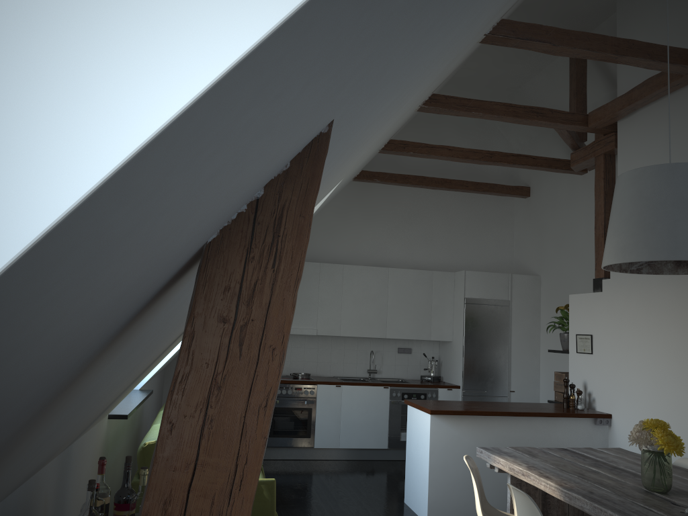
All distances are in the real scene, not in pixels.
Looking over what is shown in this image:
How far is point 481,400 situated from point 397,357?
1249mm

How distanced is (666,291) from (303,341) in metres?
4.47

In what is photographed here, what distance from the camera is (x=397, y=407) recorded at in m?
7.22

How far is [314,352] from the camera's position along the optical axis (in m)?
7.84

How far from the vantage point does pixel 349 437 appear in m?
7.07

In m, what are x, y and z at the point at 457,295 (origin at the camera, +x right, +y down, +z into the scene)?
(1.47, 0.49, 7.73)

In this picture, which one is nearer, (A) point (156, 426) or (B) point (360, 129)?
(B) point (360, 129)

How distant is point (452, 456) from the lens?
4956 millimetres

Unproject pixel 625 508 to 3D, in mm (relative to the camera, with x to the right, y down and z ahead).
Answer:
(1302, 1157, 2753)

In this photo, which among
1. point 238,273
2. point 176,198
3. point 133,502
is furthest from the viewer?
point 133,502

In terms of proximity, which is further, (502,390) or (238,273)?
(502,390)

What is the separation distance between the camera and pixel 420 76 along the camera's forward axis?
189 cm

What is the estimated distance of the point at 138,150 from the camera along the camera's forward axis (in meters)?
0.33

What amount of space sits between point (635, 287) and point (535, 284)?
8.91 ft

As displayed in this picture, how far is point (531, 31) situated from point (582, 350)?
314 cm

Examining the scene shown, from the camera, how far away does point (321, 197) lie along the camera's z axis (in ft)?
11.4

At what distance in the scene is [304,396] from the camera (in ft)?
23.0

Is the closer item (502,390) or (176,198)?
(176,198)

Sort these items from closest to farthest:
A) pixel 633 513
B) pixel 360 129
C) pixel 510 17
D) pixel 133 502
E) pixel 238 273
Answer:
pixel 238 273, pixel 360 129, pixel 133 502, pixel 633 513, pixel 510 17

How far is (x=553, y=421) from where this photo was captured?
5.17 metres

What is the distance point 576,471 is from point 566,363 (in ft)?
12.6

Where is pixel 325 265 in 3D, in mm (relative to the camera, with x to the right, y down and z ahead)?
(-233, 98, 7527)

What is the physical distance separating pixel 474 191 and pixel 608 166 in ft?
8.37
